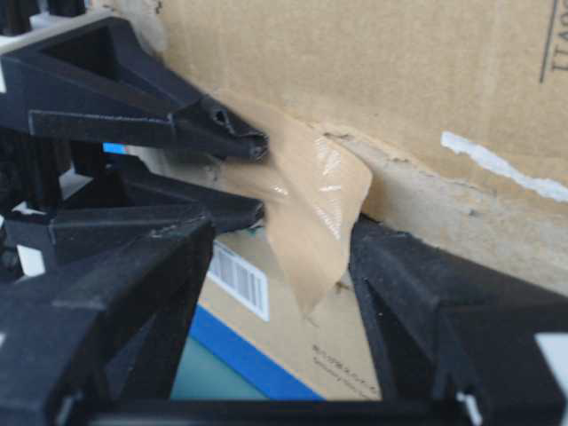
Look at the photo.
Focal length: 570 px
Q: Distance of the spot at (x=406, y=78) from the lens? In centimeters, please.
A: 11.3 cm
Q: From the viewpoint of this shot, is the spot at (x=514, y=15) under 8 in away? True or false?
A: True
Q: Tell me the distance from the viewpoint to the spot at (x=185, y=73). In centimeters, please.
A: 17.3 cm
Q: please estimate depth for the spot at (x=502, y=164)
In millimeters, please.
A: 104 mm
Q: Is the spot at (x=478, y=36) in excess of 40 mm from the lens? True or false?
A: True
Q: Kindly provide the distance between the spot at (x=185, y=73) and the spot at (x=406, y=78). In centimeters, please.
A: 8.2 cm
